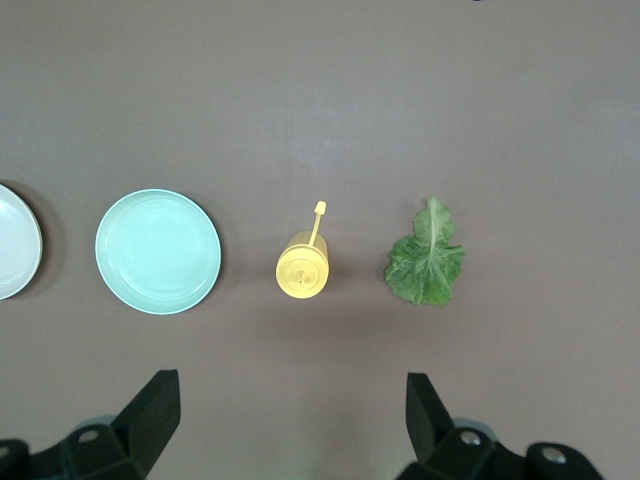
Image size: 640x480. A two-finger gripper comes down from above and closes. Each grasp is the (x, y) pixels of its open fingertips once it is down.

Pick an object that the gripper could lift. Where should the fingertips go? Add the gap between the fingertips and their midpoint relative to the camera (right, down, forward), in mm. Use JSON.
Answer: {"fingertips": [[273, 254], [335, 277]], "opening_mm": 81, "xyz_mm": [-22, 30, 478]}

